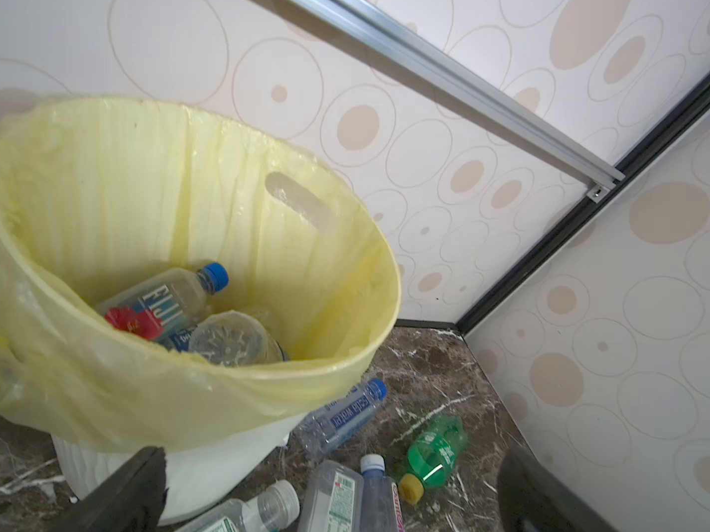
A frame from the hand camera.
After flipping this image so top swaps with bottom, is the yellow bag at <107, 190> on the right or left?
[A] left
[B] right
[A] left
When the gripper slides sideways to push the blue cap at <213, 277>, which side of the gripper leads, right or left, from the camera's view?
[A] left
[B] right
[A] left
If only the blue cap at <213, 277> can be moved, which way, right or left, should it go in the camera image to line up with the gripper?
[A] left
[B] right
[B] right
